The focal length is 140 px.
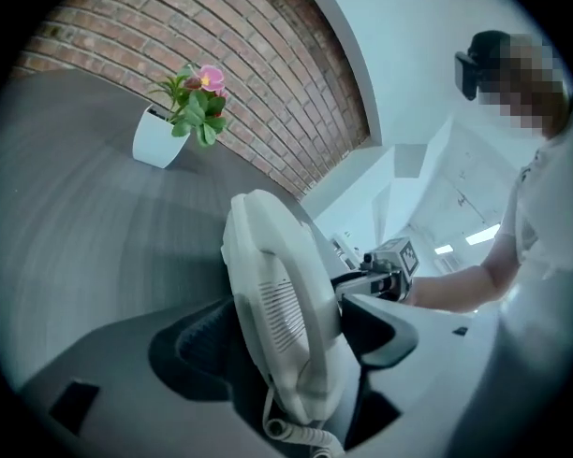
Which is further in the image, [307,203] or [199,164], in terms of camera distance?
[307,203]

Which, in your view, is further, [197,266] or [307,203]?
[307,203]

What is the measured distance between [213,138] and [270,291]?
0.207 m

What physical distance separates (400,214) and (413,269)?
2839 mm

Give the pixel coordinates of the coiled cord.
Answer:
[300,437]

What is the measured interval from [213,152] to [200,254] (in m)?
0.357

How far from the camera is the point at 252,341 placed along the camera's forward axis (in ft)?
0.241

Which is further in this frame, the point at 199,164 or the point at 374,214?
the point at 374,214

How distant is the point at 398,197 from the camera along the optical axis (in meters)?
1.540

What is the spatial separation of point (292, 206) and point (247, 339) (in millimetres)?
629

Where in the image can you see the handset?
(313,307)

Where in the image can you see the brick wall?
[267, 71]

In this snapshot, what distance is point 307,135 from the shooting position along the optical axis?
638mm

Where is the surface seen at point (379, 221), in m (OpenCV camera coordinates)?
(1.798, -0.132, 2.441)

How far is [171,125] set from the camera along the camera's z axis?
115mm

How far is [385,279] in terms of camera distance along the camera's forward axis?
7.81 inches

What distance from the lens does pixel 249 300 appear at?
0.080m

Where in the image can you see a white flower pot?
(160, 141)

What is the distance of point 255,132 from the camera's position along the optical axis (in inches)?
20.67

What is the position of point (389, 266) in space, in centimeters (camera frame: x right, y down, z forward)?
(17.7, 6.6, 20.9)

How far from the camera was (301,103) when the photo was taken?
50.1cm
